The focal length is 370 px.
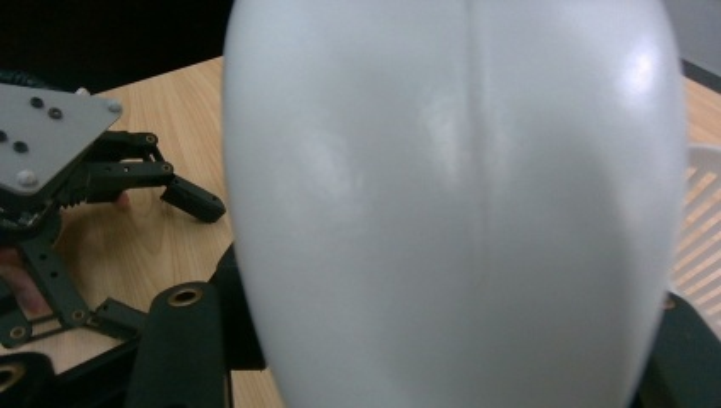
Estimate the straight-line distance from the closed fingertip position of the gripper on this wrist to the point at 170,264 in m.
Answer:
0.199

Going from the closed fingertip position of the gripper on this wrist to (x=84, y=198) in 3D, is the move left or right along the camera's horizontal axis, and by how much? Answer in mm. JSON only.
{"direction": "left", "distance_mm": 168}

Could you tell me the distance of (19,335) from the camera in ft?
0.550

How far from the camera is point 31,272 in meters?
0.180

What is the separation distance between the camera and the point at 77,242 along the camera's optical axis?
0.264 metres

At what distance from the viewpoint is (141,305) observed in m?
0.234

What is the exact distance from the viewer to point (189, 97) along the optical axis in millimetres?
363

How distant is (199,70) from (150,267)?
234 mm

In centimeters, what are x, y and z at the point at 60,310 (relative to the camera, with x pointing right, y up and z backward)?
(-14.6, -5.2, -17.9)

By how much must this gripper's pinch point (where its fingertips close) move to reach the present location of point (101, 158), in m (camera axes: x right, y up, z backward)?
(-0.168, 0.034, -0.113)

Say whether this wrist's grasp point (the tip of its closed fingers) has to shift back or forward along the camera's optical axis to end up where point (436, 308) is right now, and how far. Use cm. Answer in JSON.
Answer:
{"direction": "back", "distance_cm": 5.8}

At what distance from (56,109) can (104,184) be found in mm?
71

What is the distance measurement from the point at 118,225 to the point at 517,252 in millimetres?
299

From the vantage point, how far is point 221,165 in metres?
0.306

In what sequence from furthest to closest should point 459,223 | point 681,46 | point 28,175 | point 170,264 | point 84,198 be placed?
point 681,46
point 170,264
point 84,198
point 28,175
point 459,223

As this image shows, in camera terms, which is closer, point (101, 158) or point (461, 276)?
point (461, 276)

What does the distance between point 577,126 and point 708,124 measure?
394mm

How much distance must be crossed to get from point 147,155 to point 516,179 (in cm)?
25.7

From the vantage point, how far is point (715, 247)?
9.02 inches

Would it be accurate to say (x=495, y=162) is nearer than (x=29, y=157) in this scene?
Yes

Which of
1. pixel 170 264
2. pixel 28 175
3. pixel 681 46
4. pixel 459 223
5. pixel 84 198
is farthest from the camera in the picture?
pixel 681 46

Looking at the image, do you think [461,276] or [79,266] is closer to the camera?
[461,276]

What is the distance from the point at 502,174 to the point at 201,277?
23.6 centimetres

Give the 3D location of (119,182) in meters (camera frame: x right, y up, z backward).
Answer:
(-0.148, 0.013, -0.226)

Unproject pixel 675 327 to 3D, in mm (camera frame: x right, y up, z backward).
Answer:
(56, -22, -65)

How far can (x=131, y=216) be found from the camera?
0.277 m

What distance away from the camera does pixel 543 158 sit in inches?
2.08
